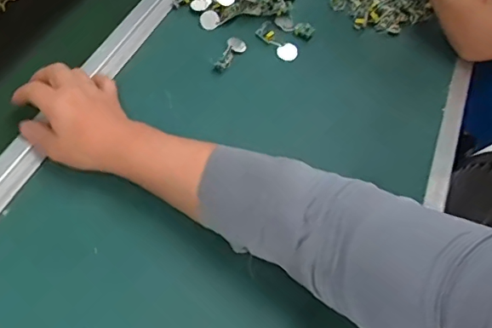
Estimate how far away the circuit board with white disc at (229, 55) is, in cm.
61.3
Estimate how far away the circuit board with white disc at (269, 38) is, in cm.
62.3
